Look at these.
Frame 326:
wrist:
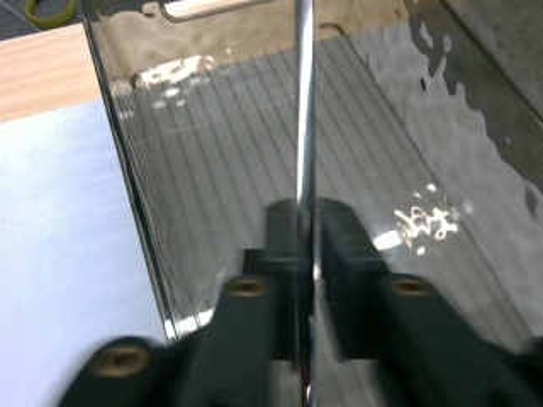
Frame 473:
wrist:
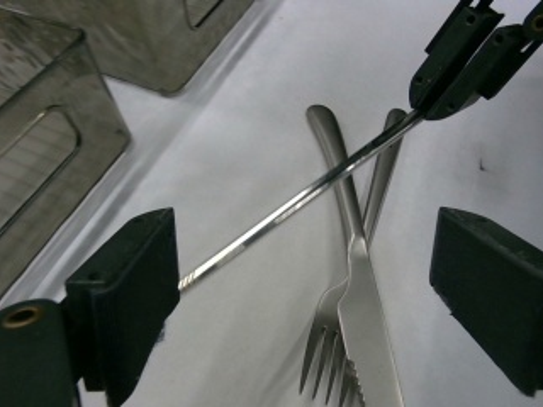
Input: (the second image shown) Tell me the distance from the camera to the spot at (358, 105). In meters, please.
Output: 0.255 m.
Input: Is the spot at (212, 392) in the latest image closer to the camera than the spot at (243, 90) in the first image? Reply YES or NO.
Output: YES.
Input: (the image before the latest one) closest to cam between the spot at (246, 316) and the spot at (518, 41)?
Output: The spot at (246, 316).
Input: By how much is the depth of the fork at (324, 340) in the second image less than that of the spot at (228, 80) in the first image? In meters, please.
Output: 0.060 m.
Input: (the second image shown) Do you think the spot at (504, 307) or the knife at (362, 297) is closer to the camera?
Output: The spot at (504, 307).
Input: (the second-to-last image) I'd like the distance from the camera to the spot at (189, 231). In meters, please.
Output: 0.192 m.
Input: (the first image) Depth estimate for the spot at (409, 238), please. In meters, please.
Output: 0.194 m.
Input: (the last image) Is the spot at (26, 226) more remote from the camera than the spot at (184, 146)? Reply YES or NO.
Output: NO.
